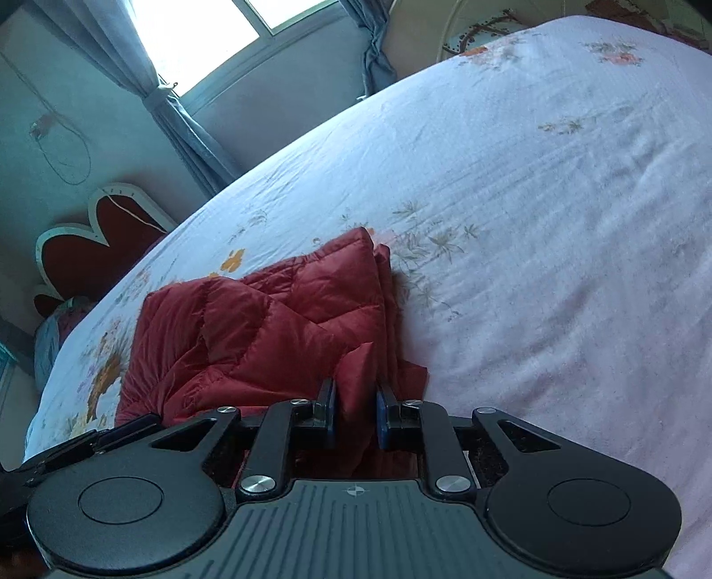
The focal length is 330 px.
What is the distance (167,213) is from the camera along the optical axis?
1498mm

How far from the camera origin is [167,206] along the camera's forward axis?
147.4 centimetres

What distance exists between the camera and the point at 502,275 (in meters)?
0.214

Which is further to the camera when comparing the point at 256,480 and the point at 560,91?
the point at 560,91

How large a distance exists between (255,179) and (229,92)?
3.286ft

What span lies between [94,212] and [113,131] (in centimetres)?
45.8

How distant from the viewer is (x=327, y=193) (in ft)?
1.306

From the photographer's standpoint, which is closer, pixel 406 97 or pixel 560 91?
pixel 560 91

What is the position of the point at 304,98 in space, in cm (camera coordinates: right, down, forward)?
(-23.3, -94.3, 126.2)

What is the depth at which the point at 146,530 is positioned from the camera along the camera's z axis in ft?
0.126

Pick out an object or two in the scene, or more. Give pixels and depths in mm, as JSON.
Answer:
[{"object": "bed", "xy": [535, 200], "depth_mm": 235}]

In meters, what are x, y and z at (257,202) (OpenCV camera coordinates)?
(-0.159, -0.171, 0.499)

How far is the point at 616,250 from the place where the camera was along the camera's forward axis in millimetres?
175

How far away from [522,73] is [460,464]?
1.756ft

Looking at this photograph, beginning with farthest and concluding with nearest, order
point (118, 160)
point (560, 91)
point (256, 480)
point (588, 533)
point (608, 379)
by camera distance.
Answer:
point (118, 160) → point (560, 91) → point (608, 379) → point (256, 480) → point (588, 533)

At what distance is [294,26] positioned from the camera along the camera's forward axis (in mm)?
1014

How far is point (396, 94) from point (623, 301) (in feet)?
1.697

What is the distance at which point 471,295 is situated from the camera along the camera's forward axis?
0.218 metres
